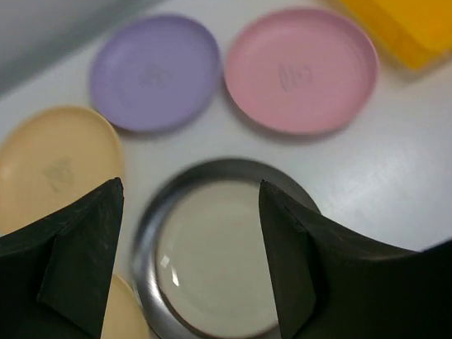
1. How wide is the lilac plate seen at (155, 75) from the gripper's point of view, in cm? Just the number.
19.4
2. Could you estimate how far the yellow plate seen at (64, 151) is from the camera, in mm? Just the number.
459
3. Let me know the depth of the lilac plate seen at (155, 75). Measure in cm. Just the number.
48.3
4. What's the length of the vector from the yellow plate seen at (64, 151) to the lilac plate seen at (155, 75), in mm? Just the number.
172
